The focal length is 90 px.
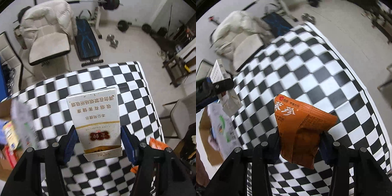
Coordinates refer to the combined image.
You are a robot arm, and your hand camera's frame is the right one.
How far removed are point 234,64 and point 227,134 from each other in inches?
34.53

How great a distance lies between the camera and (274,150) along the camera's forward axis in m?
0.070

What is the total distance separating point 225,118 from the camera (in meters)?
0.305

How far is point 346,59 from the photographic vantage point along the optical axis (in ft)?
2.839

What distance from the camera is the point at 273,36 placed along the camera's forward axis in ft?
3.738

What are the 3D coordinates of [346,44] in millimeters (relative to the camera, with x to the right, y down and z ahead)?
(640, -682, 872)

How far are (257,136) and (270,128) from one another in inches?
2.62

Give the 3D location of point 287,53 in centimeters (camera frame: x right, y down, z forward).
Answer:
(-2.2, -14.8, 28.2)

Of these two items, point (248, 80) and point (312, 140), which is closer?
point (312, 140)

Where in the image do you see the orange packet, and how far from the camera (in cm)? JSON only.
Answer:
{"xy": [300, 128], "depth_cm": 8.6}

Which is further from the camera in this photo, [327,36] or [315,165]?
[327,36]

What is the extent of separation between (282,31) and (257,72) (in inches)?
42.88

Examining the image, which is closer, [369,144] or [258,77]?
[369,144]

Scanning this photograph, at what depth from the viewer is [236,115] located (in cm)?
33.2

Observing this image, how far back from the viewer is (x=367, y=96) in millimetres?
198

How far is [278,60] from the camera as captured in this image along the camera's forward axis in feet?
0.953

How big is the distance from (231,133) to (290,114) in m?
0.351

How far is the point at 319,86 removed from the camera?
240 millimetres
